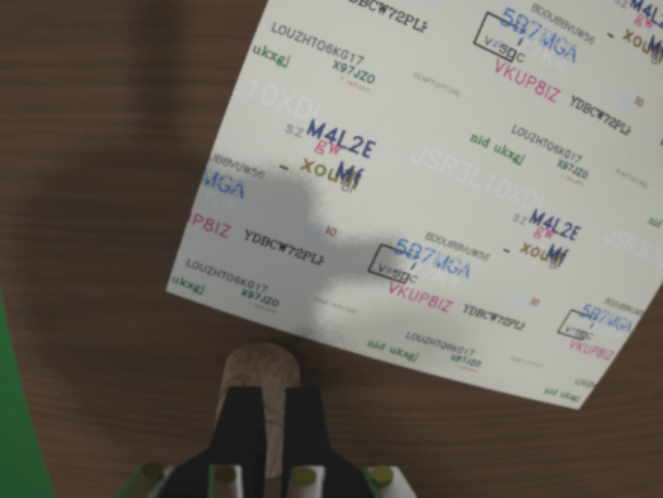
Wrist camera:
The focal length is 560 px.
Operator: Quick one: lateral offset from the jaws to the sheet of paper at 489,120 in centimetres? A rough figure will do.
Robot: It comes to 8 cm to the right.
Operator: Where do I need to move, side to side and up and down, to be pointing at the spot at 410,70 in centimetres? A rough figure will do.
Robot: Go 5 cm to the right and 7 cm up.
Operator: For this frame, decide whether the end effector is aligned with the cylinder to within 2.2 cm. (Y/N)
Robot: N
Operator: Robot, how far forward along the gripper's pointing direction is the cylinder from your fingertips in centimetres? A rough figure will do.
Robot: 6 cm forward.
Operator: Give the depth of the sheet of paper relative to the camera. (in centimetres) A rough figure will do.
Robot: Around 20 cm.
